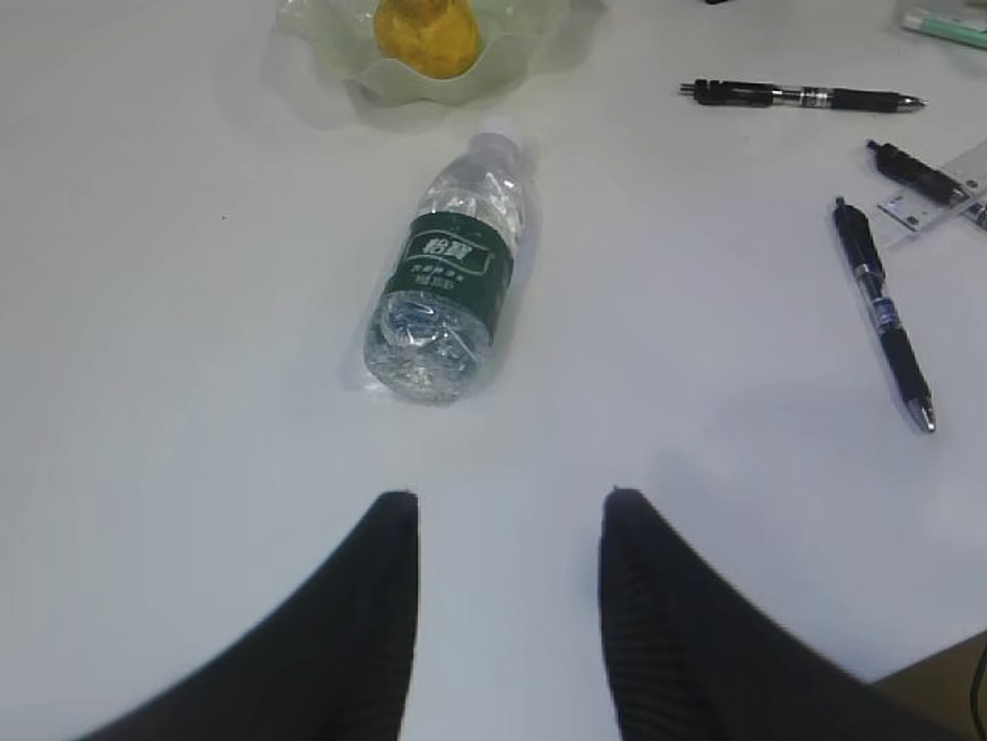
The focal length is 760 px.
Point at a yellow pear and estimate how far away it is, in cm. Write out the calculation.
Pixel: (434, 34)
Edge pixels: (377, 39), (480, 39)
Span in pixels = 480 - 377 = 103 px
Actual span ~ 7.0 cm
Distance from the camera = focal length * actual span / span in pixels = 760 * 7.0 / 103 = 51.7 cm
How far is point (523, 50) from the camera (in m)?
0.516
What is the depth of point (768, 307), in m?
0.405
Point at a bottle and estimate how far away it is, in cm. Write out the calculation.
Pixel: (434, 324)
Edge pixels: (406, 239), (509, 281)
Span in pixels = sqrt((509 - 406)**2 + (281 - 239)**2) = 111 px
Actual span ~ 5.8 cm
Distance from the camera = focal length * actual span / span in pixels = 760 * 5.8 / 111 = 39.7 cm
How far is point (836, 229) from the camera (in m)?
0.427
